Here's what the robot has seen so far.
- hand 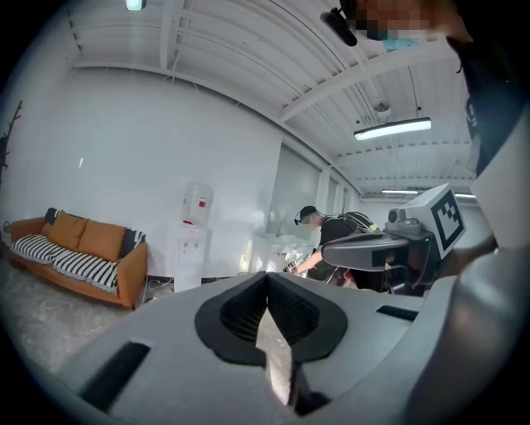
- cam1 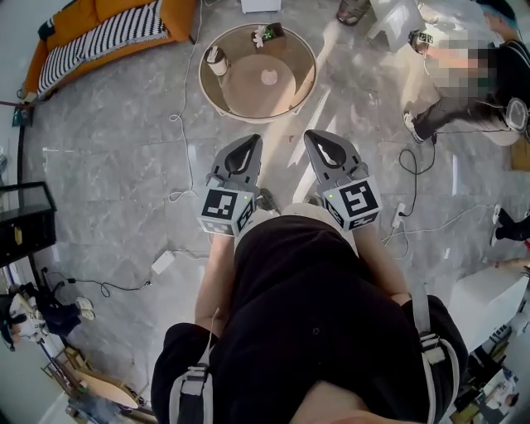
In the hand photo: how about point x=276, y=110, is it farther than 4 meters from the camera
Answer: no
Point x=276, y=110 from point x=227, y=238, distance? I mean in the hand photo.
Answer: About 2.25 meters, straight-line.
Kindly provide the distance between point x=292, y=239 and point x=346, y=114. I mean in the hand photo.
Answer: Just about 2.41 meters.
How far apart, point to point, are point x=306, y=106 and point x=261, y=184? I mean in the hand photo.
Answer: That's roughly 1.39 meters.
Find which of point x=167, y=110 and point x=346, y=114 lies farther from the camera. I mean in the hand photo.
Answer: Point x=346, y=114, it's more distant.
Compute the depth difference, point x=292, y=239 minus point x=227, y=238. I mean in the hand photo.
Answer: Close to 0.55 meters.
